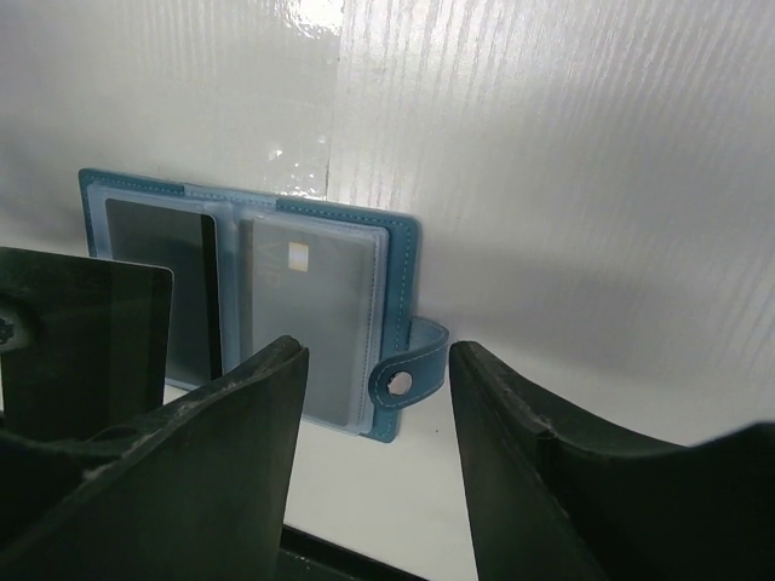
### Which way across the photo must the thin dark credit card @ column 149, row 235 be dragged so that it reaches the grey credit card @ column 310, row 277? Answer right or left.
right

### Does the distance from the fingertips to the blue card holder @ column 216, row 226, in a straight line, come to at most 4 centimetres?
No.

